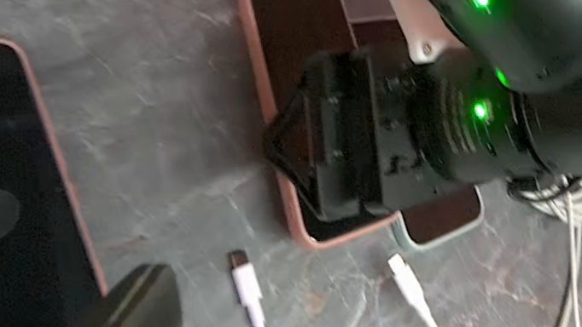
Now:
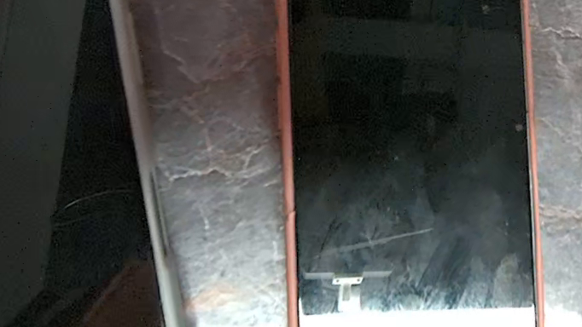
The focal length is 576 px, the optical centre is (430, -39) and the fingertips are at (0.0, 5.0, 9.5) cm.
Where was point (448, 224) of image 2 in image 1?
[16, 280]
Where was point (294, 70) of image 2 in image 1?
out of view
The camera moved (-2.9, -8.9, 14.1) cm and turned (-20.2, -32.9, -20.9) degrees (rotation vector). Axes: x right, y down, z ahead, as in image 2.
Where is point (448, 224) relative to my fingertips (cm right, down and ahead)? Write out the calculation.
In image 1: (16, 280)
Lens distortion: small
With the camera's turn undone = (16, 280) rotated by (20.2, 32.9, 20.9) degrees = (383, -56)
Shift in y = -56 − 224 = -280 px
Pixels from centre = -56 − (-39) = -17 px
Depth = (focal length × move down − pixels from centre × move ahead) / shift = (576 × (-8.9) − (-17) × 14.1) / (-280) = (-5126.4 − (-239.7)) / (-280) = -4886.7 / (-280) = 17.5 cm
Right of the camera ≈ 0.5 cm
Down from the camera ≈ 7.5 cm
Offset = (right, down, depth) − fingertips = (0.5, 7.5, 17.5) − (0.0, 5.0, 9.5) = (0.5, 2.5, 8.0) cm
Is that point where the fingertips would close? no
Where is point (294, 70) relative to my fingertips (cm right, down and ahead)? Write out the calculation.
In image 1: out of view, so can't triangulate
Depth by eye ≈ 15.9 cm
Right of the camera ≈ -3.8 cm
Down from the camera ≈ 2.8 cm
Offset = (right, down, depth) − fingertips = (-3.8, 2.8, 15.9) − (0.0, 5.0, 9.5) = (-3.8, -2.2, 6.4) cm
Is that point where the fingertips would close? no
